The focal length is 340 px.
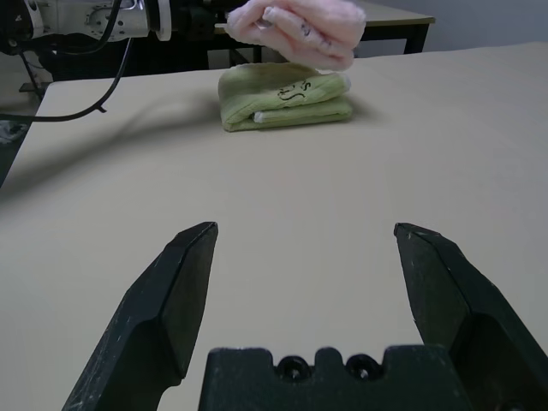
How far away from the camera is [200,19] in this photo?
365 mm

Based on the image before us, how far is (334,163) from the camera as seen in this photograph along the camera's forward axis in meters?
0.379

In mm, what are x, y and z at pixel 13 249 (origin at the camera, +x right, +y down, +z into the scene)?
(-197, 32, 255)

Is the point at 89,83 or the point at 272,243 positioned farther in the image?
the point at 89,83

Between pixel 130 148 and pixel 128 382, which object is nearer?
pixel 128 382

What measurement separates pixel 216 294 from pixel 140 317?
0.505 feet

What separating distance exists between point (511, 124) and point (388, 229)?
351 mm

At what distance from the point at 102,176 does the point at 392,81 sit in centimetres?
54.2

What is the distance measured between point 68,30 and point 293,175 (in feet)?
0.868

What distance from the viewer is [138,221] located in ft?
0.943

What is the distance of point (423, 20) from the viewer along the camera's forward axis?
122.3 centimetres

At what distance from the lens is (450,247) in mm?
100

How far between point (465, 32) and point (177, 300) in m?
1.637

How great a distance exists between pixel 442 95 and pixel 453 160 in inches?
9.78

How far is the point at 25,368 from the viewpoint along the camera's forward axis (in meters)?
0.185

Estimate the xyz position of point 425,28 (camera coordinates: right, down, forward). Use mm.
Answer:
(587, -683, 1282)

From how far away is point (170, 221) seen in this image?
0.946 ft

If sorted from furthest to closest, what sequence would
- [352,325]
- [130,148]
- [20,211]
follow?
[130,148] > [20,211] > [352,325]

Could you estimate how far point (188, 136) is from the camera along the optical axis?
42.4 centimetres

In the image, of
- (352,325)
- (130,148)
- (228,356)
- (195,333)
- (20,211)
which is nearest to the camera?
(228,356)

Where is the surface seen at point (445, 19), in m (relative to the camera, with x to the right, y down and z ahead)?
(0.718, -0.776, 1.384)

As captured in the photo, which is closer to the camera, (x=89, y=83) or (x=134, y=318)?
(x=134, y=318)

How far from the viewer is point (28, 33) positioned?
1.004 ft
